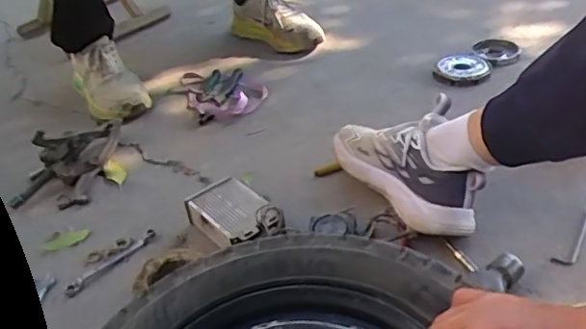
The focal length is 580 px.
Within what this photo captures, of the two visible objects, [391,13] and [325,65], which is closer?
[325,65]

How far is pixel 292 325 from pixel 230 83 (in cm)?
74.4

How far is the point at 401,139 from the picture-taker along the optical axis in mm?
772

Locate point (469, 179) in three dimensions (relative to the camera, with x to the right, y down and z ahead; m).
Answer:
(0.218, 0.018, 0.711)

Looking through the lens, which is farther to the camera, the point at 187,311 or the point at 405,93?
the point at 405,93

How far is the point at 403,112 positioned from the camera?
3.392 ft

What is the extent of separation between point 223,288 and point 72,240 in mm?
426

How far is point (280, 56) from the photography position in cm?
121.8

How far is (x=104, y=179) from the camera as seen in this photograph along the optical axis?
91.9cm

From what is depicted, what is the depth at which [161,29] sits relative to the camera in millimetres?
1359

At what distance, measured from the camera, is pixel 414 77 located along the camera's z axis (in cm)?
114.5

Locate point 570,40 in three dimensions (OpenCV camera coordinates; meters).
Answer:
(0.271, -0.121, 0.564)

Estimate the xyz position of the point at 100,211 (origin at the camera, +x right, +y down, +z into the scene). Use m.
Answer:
(-0.290, 0.070, 0.870)

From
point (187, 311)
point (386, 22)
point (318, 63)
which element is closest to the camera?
point (187, 311)

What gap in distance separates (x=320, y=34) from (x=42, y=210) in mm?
651

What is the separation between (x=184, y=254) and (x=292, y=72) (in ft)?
1.829

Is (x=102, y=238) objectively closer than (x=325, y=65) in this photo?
Yes

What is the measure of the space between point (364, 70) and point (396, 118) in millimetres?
178

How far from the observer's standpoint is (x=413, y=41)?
1237 mm

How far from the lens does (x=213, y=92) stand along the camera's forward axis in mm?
1100

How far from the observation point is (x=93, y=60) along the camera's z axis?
1.078 metres

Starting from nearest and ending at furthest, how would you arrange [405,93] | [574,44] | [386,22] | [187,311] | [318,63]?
[187,311] → [574,44] → [405,93] → [318,63] → [386,22]

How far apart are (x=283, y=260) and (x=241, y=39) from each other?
0.881 m
